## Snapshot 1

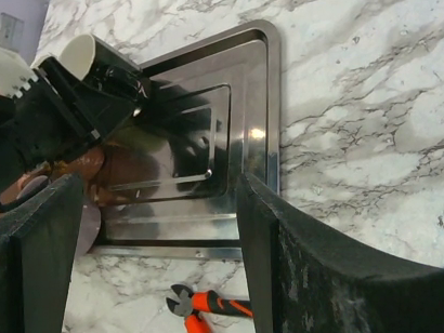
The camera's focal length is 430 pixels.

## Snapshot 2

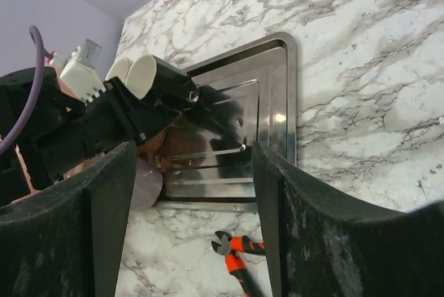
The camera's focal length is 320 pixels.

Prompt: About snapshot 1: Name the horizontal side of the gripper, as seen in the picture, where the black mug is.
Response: left

